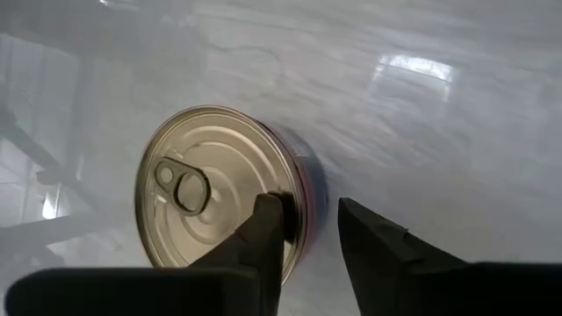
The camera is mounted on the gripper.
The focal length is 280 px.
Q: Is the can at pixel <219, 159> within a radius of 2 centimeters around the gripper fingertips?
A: no
